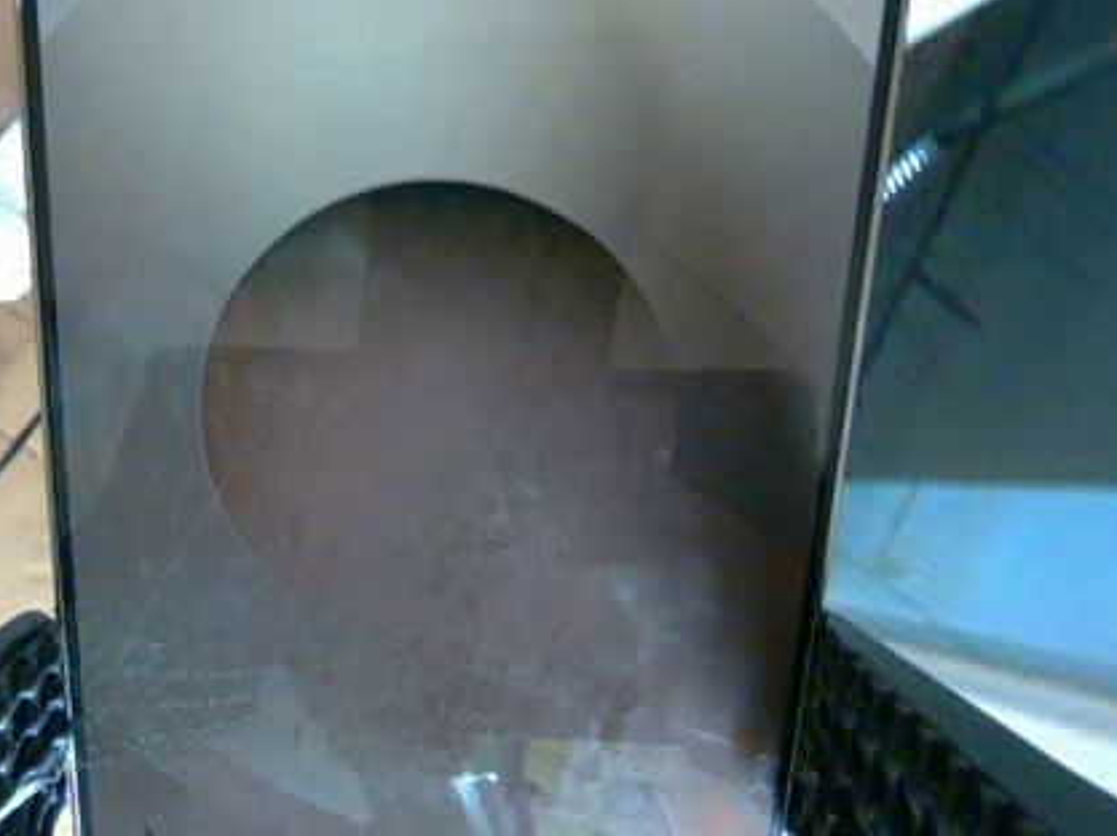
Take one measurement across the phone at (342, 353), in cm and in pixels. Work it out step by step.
Real span ~ 7.8 cm
Edges: (44, 353), (853, 353)
Apparent span = 853 - 44 = 809 px
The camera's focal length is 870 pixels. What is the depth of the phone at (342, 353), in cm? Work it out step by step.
Depth = focal length * real span / apparent span = 870 * 7.8 / 809 = 8.4 cm
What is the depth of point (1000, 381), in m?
1.675
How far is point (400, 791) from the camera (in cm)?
9.4
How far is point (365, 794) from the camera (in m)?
0.094
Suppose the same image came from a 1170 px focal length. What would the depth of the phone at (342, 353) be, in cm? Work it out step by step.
Depth = focal length * real span / apparent span = 1170 * 7.8 / 809 = 11.3 cm
